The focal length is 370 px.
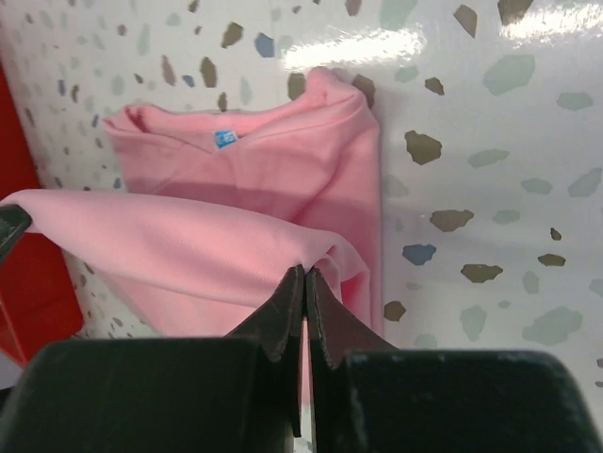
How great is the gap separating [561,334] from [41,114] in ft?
1.570

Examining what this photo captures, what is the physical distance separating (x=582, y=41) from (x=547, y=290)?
0.341 ft

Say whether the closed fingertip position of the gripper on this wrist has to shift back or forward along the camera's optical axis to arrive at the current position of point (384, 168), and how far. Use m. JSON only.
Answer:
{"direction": "forward", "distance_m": 0.046}

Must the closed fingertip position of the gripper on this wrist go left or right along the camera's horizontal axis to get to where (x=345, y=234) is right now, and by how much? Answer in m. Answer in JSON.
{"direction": "right", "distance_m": 0.022}

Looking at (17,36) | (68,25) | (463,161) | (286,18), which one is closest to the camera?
(463,161)

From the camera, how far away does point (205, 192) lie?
25.9cm

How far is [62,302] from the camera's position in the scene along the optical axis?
0.470 m

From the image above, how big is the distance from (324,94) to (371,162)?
0.043 meters

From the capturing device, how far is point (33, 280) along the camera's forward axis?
43.6cm

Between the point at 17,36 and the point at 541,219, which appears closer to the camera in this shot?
the point at 541,219

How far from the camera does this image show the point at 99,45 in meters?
0.293

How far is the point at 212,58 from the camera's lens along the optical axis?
0.769 ft

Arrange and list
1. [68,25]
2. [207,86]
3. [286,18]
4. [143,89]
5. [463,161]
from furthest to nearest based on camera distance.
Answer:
1. [68,25]
2. [143,89]
3. [207,86]
4. [286,18]
5. [463,161]

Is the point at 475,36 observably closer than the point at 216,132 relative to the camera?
Yes

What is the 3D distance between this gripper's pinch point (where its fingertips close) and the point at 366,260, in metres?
0.070

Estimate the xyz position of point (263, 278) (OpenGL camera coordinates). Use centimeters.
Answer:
(-2.0, -2.1, -16.5)

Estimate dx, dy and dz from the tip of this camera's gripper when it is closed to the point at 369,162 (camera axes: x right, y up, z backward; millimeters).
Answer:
(33, 54, -44)

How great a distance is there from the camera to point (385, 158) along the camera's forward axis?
7.62 inches

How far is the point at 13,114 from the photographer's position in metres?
0.406

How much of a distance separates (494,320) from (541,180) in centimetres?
7.5

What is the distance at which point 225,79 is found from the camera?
234 millimetres

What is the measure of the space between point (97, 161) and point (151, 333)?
0.617 ft

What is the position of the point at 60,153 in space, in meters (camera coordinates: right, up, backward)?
(-0.261, 0.083, -0.385)

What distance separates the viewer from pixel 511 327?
18.6cm

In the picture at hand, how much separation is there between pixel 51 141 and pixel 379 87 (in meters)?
0.369

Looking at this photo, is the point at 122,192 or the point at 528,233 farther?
the point at 122,192

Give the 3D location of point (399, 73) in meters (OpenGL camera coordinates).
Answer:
(0.043, 0.076, -0.176)
